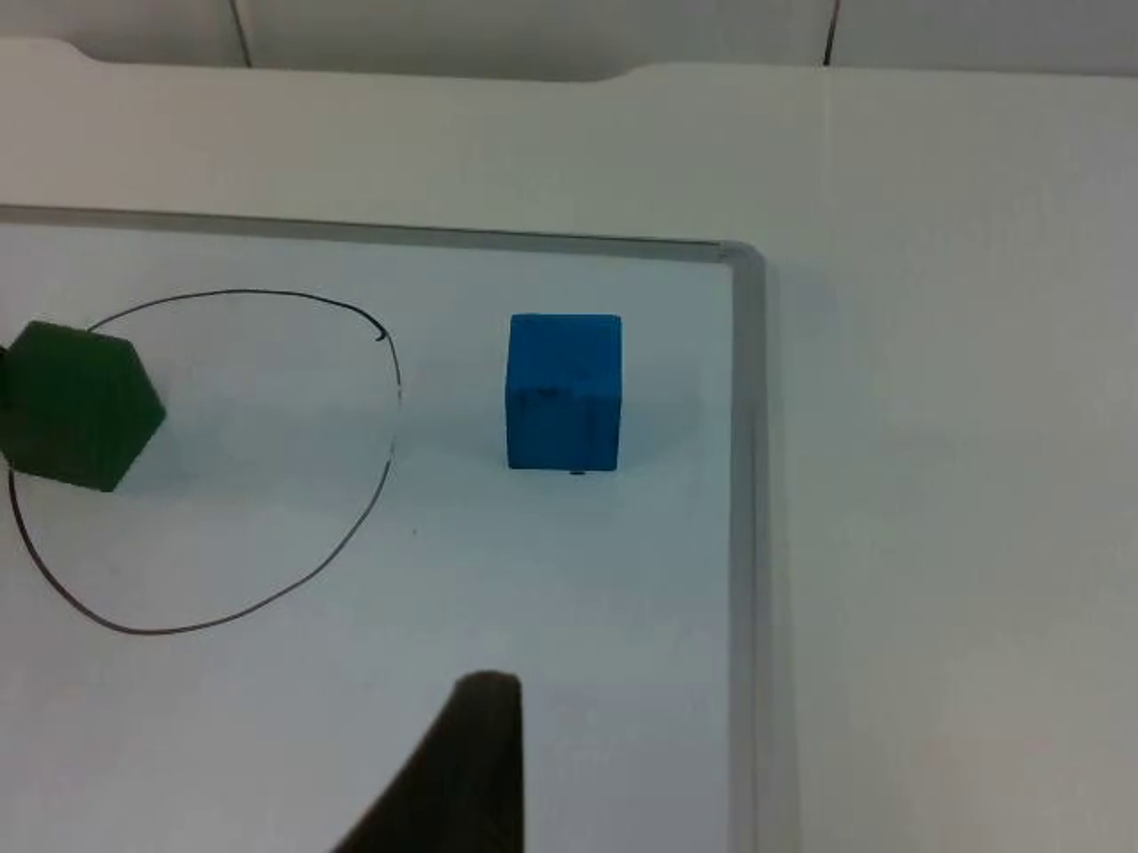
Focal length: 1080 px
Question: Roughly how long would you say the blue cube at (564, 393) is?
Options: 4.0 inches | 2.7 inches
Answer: 2.7 inches

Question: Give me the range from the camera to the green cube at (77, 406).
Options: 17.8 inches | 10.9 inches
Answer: 17.8 inches

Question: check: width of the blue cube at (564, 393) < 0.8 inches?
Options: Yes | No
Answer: No

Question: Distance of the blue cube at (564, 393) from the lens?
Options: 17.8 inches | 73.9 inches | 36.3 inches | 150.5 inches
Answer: 17.8 inches

